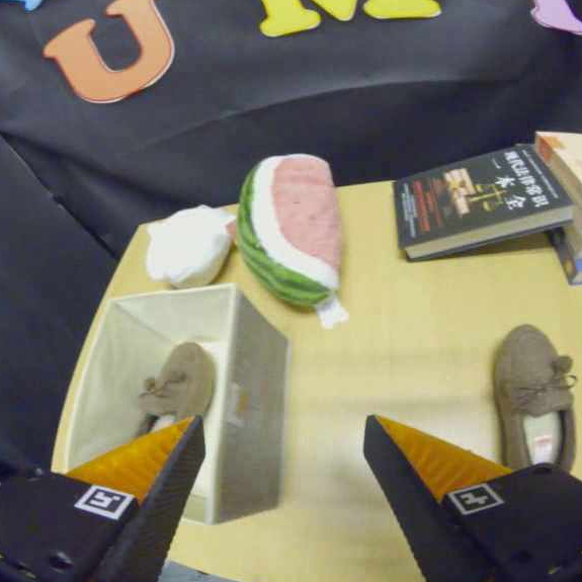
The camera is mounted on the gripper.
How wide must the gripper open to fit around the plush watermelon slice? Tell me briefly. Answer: Looks like 14.6 centimeters.
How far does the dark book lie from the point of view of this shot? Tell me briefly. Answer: Depth: 41.3 centimeters.
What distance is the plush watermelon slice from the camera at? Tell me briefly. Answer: Depth: 42.1 centimeters.
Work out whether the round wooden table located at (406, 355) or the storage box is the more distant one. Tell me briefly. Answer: That would be the round wooden table.
